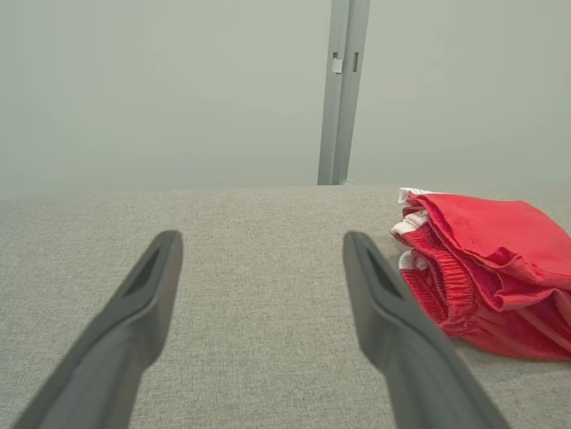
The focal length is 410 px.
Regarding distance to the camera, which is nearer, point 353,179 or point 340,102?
point 340,102

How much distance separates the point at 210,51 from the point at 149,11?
0.119 meters

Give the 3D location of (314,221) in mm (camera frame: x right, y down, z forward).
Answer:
(30, 7, 429)

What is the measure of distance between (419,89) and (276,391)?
722 millimetres

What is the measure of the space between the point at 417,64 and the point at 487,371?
0.664m

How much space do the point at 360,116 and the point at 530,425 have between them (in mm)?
668

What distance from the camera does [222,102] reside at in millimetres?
759

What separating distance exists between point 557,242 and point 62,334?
36.0 centimetres

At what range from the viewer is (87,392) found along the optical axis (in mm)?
61

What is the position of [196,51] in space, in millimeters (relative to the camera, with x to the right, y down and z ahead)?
(-158, -290, 711)

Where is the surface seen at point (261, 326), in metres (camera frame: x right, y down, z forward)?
(-0.017, 0.079, 0.287)

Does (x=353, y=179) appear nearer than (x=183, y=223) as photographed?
No

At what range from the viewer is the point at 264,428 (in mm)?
224

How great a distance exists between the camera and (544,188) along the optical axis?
56.2 cm

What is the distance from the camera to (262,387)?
0.803 feet

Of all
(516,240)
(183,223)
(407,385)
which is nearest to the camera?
(407,385)

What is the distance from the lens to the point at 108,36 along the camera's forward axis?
67.8 centimetres

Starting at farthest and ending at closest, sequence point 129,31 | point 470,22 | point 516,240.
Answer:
point 470,22
point 129,31
point 516,240

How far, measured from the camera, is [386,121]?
2.748ft

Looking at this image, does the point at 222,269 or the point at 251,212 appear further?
the point at 251,212

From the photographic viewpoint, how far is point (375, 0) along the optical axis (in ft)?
2.403

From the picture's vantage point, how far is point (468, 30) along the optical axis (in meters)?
0.780

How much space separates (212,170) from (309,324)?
0.576m
